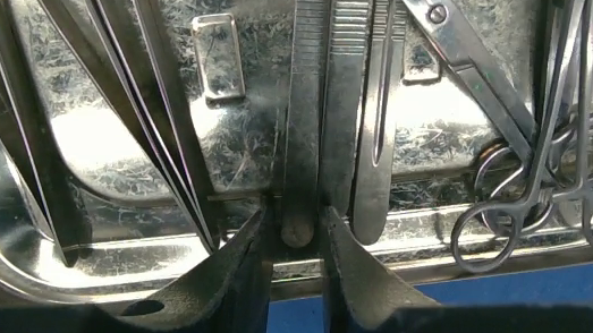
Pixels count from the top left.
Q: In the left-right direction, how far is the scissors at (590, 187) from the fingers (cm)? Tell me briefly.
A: Maybe 9.9 cm right.
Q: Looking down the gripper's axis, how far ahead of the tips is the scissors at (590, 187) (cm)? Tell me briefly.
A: About 0.6 cm.
